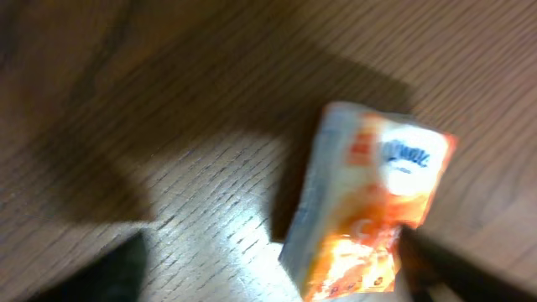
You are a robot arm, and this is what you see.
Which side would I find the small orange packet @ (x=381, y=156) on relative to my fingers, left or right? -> right
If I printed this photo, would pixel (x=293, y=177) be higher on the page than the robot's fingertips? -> yes
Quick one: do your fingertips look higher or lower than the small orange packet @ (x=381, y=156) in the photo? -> lower
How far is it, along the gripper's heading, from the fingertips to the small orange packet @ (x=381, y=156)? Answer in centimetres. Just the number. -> 0.9
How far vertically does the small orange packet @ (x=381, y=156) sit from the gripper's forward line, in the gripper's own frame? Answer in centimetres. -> up by 3.2
